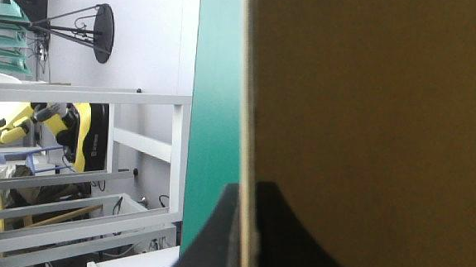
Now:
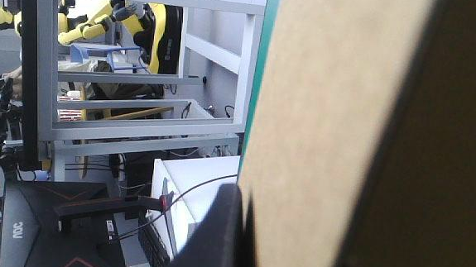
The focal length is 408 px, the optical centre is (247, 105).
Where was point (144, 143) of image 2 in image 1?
[73, 247]
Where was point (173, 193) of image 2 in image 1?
out of view
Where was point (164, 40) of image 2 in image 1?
[90, 136]
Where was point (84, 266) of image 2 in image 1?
out of view
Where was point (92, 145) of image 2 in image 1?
[12, 257]
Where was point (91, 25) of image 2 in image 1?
[10, 129]
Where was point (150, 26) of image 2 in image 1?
[74, 124]
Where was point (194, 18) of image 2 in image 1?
[121, 113]
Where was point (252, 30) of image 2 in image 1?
[180, 118]
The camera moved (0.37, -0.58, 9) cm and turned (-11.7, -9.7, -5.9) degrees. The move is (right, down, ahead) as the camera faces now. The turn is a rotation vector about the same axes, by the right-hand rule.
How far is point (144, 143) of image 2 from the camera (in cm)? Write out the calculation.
In image 1: (73, 247)
Lens distortion: small
With the camera's turn undone = (73, 247) rotated by (11.7, 9.7, 5.9) degrees = (147, 140)
Shift in x = 147 − 144 = 3 px, too small to triangulate
Depth ≈ 189.5 cm
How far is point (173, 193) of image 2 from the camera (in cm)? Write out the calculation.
In image 1: out of view, so can't triangulate
Depth ≈ 150.8 cm
